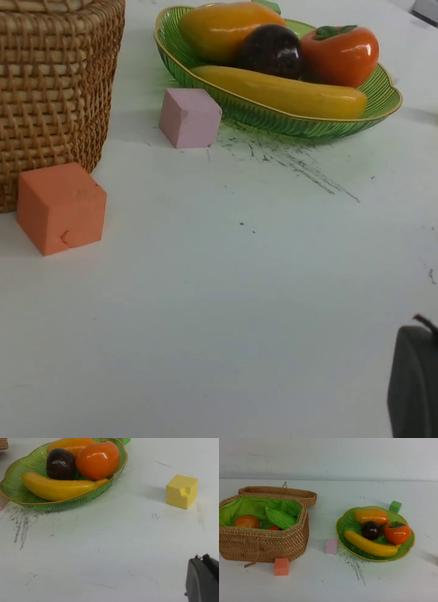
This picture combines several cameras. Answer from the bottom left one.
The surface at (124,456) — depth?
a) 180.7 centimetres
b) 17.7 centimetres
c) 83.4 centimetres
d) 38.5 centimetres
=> d) 38.5 centimetres
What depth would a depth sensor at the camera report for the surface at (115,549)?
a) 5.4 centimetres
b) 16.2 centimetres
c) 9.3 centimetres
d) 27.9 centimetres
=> d) 27.9 centimetres
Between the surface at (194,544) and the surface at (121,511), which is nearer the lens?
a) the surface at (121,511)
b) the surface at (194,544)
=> b) the surface at (194,544)
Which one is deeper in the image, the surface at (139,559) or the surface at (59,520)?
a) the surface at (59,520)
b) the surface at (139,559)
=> a) the surface at (59,520)
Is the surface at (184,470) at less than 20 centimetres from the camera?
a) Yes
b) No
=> b) No
